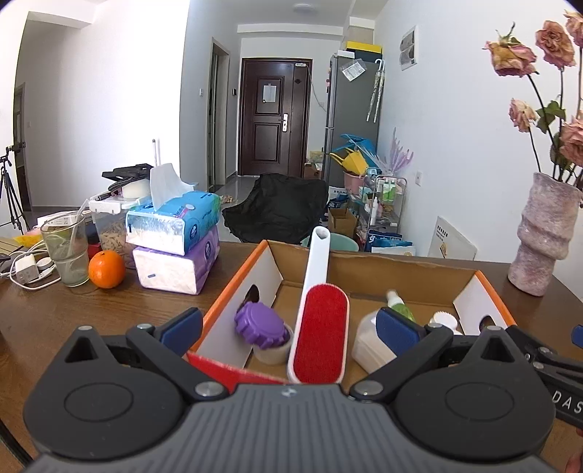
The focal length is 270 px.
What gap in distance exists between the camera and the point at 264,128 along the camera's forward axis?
13.994 feet

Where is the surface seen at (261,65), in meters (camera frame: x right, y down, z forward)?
(-0.483, -2.930, 3.796)

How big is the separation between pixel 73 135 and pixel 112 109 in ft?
2.248

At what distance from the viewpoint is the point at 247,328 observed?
249 millimetres

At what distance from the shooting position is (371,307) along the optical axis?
0.368 meters

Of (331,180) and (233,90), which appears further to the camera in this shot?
(233,90)

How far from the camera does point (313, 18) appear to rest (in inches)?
117.82

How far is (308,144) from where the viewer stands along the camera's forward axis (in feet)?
14.237

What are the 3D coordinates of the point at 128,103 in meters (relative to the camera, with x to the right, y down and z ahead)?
(-1.622, -1.389, 2.110)

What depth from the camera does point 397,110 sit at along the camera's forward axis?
2023mm

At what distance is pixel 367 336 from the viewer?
0.804 feet

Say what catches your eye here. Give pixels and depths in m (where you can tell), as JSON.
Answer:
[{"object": "green spray bottle", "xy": [399, 306]}, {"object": "white bottle", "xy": [367, 338], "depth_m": 0.244}, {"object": "bench", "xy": [54, 320]}, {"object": "white lid", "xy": [442, 320]}, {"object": "stone-textured vase", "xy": [543, 236]}, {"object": "glass", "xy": [67, 251]}]

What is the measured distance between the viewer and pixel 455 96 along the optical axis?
3.633ft

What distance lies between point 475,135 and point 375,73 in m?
1.894

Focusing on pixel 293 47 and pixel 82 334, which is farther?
pixel 293 47

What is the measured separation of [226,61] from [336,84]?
189.8cm

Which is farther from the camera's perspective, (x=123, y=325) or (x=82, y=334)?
(x=123, y=325)

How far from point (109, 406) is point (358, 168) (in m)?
2.527
